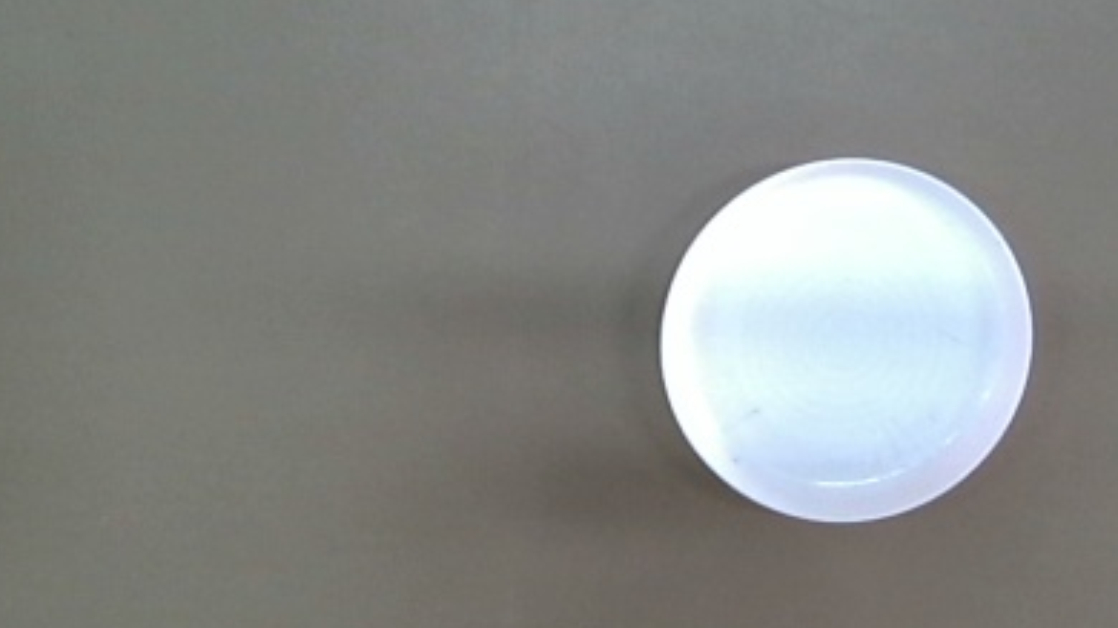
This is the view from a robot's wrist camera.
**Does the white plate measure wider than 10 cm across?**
yes

